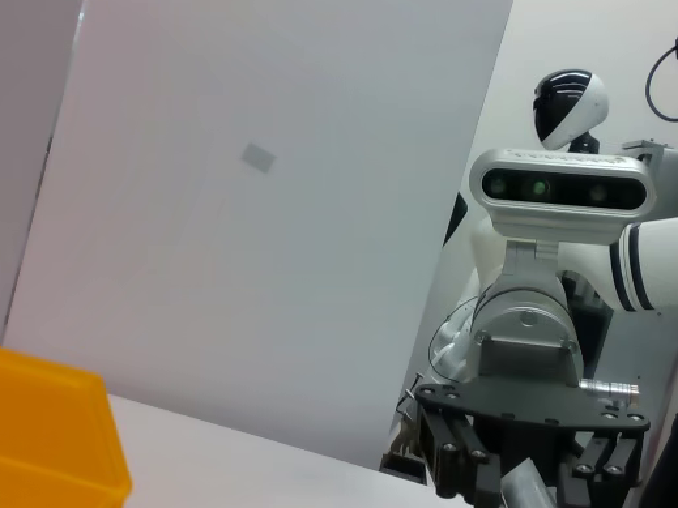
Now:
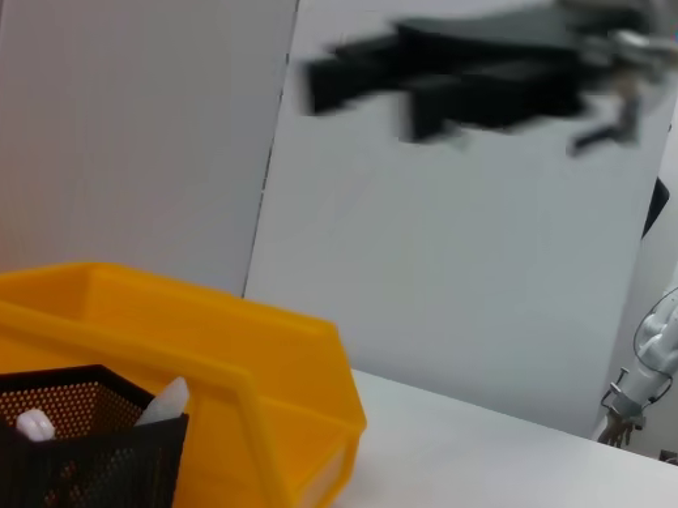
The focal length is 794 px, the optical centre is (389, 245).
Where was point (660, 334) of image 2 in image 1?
[452, 343]
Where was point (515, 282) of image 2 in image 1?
[312, 310]
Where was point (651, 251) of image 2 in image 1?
[450, 261]
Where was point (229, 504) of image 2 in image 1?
out of view
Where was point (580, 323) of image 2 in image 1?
[374, 352]
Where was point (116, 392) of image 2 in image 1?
out of view
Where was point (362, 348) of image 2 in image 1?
[144, 376]
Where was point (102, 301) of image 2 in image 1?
out of view
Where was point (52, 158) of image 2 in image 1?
out of view
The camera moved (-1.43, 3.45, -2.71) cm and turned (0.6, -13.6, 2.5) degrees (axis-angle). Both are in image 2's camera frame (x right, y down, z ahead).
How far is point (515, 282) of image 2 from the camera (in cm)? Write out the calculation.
In image 1: (312, 310)
Lens distortion: small
Without the rotation = (312, 310) rotated by (-0.6, 13.6, -2.5) degrees = (505, 318)
Disparity in y = 318 - 282 = 36 px
Pixels from centre = 318 - 245 = 73 px
Depth = (focal length * move down - pixels from centre * move ahead) / disparity = (794 * 3.45 - 73 * (-2.71)) / 36 = (2739.3 - (-197.83)) / 36 = 2937.13 / 36 = 81.6 cm
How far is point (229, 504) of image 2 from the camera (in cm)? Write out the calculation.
In image 1: out of view, so can't triangulate
Estimated depth ~ 40.3 cm
